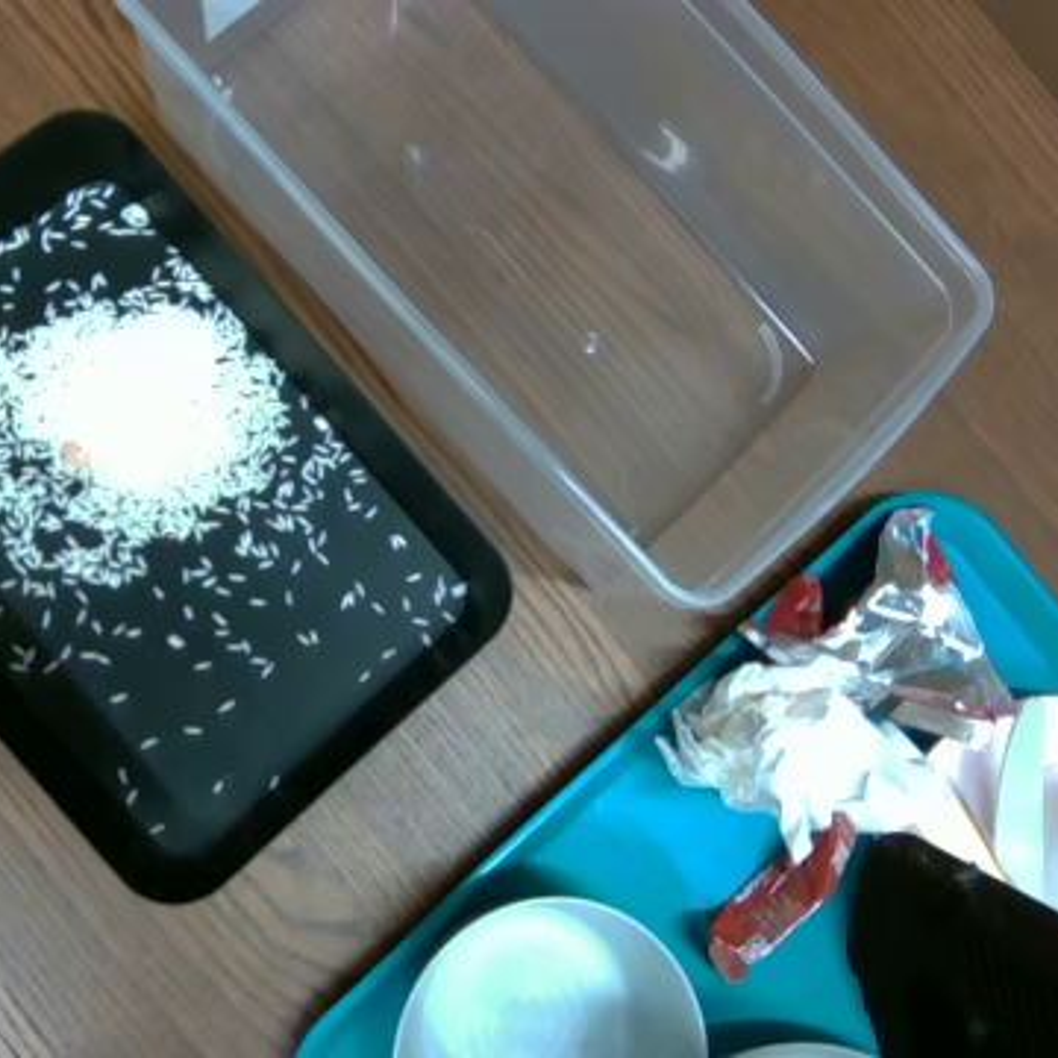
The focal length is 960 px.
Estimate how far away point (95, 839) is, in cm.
36.0
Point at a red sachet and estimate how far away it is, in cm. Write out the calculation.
Pixel: (789, 891)
Edges: (714, 963), (853, 824)
Size in pixels = √((853 − 714)² + (963 − 824)²) = 197 px
Physical size ≈ 8.3 cm
Distance from the camera = focal length × physical size ÷ size in pixels = 960 × 8.3 ÷ 197 = 40.4 cm
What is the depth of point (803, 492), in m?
0.350
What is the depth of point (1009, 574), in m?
0.444
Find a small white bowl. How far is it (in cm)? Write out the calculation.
Pixel: (553, 983)
Edges: (421, 977), (686, 977)
Size in pixels = 686 − 421 = 265 px
Physical size ≈ 10.5 cm
Distance from the camera = focal length × physical size ÷ size in pixels = 960 × 10.5 ÷ 265 = 38.0 cm
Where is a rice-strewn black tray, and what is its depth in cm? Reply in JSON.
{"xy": [186, 671], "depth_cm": 39.2}
